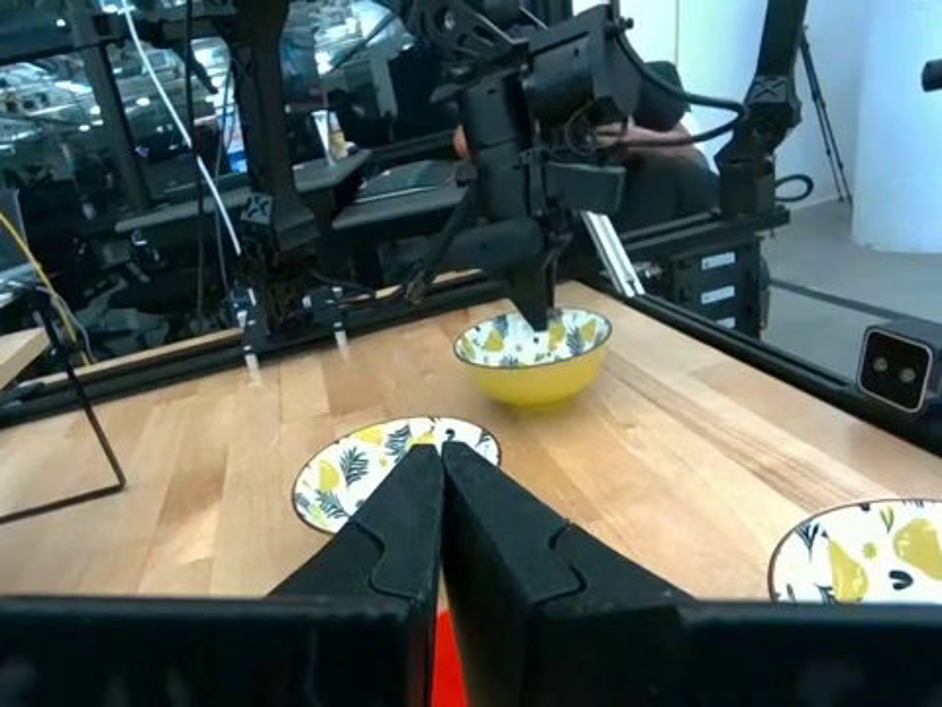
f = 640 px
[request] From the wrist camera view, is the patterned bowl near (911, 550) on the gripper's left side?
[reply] nope
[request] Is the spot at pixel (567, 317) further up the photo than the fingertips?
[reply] yep
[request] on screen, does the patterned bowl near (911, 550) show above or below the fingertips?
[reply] below
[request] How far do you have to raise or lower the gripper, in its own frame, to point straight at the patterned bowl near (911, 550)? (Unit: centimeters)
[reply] down: 10.0 centimeters
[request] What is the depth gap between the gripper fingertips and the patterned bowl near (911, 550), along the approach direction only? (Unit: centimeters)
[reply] 11.2 centimeters
